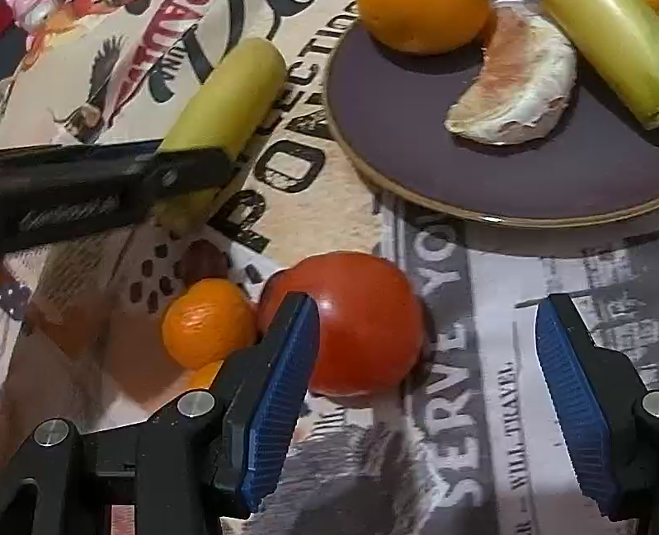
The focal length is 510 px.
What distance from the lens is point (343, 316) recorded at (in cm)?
14.8

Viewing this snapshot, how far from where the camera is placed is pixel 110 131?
29.8cm

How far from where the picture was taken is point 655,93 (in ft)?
0.504

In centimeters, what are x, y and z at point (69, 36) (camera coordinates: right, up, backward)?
(-22.7, 17.7, -35.6)

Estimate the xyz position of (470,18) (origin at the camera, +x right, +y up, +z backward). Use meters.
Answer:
(0.062, 0.113, -0.206)

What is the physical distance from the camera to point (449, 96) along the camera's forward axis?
0.221 metres

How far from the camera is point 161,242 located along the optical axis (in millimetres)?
245

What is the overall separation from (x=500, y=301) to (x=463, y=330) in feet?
0.055

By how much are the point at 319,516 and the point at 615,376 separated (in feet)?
0.361

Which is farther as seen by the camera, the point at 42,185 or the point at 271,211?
the point at 271,211

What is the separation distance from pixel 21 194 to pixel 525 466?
0.170 meters

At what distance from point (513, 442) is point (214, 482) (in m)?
0.109

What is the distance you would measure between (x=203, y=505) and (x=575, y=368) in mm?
67

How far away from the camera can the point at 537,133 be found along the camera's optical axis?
185 millimetres

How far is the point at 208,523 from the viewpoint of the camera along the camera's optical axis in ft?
0.204

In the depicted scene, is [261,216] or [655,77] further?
[261,216]

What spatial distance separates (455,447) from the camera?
0.152 metres

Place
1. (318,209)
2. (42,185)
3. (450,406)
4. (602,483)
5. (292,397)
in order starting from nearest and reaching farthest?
(602,483) → (292,397) → (42,185) → (450,406) → (318,209)

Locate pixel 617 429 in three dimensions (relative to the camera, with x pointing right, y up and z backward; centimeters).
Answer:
(4.4, -2.8, -6.9)

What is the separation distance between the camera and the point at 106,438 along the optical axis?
0.078 meters

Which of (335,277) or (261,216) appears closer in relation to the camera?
(335,277)

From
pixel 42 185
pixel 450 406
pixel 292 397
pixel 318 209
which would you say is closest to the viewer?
pixel 292 397
